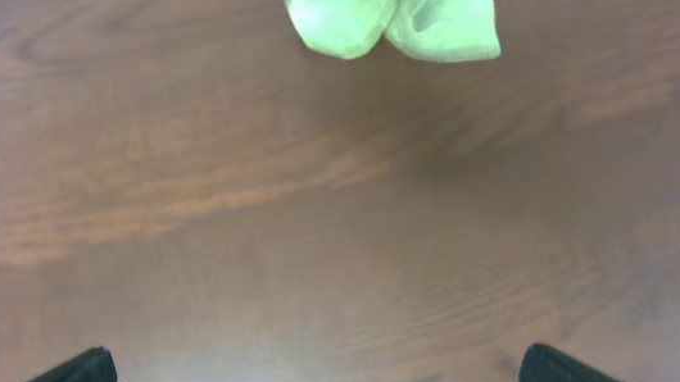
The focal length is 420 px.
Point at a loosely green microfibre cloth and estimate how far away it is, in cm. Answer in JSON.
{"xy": [438, 28], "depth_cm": 39.4}
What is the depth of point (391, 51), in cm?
41.0
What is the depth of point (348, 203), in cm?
37.9
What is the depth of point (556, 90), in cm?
38.4
